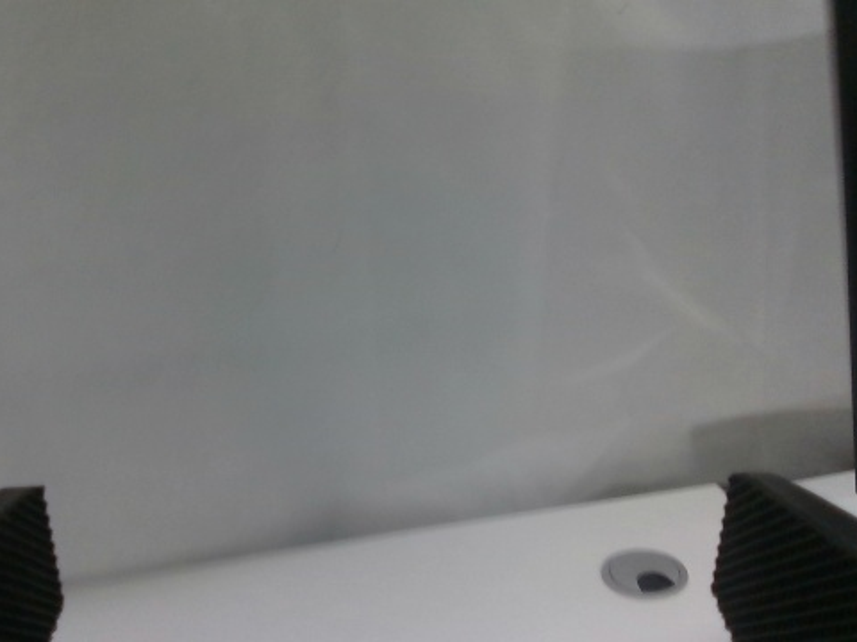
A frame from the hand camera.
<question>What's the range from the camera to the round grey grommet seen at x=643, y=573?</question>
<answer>55.9 centimeters</answer>
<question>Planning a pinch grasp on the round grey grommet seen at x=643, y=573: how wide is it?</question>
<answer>5.6 centimeters</answer>
